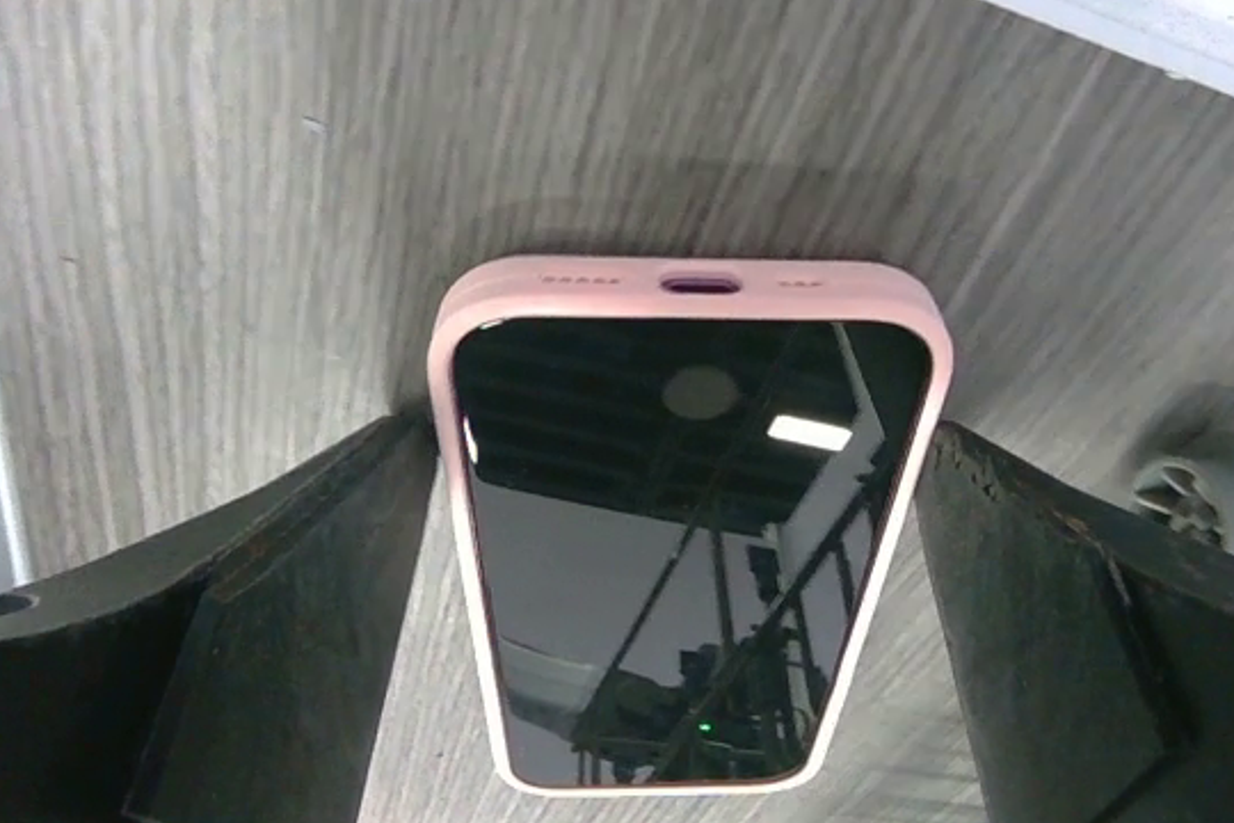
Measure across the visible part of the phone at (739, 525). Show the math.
Physical size ≈ 7.2 cm
Edge pixels: (455, 525), (901, 525)
Size in pixels = 901 − 455 = 446 px
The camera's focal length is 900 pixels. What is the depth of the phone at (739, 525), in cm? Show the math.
Distance = focal length × physical size ÷ size in pixels = 900 × 7.2 ÷ 446 = 14.5 cm
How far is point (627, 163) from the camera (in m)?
0.120
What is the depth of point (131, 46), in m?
0.107
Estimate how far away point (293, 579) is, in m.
0.097
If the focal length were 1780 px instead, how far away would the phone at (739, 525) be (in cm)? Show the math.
Distance = focal length × physical size ÷ size in pixels = 1780 × 7.2 ÷ 446 = 28.7 cm
